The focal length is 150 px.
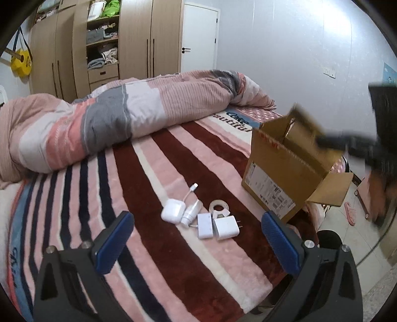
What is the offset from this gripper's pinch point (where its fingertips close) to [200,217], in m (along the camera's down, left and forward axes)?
(0.065, -0.006, 0.165)

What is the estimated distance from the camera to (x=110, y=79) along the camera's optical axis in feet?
4.779

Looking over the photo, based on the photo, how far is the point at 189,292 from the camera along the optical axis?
189mm

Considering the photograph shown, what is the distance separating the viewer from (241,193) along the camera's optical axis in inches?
14.03

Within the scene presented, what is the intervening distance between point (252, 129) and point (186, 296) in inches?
12.27

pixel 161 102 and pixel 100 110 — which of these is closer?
pixel 100 110

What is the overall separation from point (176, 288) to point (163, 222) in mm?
136

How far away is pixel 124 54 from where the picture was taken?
131.9 cm

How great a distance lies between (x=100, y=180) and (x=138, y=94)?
1.248 ft

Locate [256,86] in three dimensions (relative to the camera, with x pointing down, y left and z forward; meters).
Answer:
(-0.497, -0.358, 0.782)

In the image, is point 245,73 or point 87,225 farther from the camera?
point 245,73

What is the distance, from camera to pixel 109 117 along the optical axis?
0.429m

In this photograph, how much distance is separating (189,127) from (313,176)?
0.516 meters

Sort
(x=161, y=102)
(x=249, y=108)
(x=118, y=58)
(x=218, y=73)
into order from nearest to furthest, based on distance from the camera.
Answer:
1. (x=161, y=102)
2. (x=218, y=73)
3. (x=249, y=108)
4. (x=118, y=58)

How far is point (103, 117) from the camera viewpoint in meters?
0.424

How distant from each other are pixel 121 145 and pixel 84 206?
276 millimetres

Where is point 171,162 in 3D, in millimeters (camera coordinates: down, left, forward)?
(-14, 76, 427)

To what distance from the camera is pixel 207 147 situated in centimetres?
49.0

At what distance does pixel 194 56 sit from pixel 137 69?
4.254 ft

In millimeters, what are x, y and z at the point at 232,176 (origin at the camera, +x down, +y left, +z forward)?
(21, -91, 392)

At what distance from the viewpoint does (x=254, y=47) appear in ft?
5.480

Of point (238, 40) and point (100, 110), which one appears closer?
point (100, 110)

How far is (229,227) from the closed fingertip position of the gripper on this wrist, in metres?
0.169

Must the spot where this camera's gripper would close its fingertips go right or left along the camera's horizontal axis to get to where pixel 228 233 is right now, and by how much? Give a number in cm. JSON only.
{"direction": "right", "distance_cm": 5.7}

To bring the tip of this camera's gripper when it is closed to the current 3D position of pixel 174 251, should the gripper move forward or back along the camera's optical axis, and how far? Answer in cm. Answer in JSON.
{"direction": "forward", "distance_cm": 11.7}

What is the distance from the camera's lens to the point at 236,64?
84.23 inches

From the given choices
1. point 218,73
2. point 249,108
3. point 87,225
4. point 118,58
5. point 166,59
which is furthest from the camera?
point 166,59
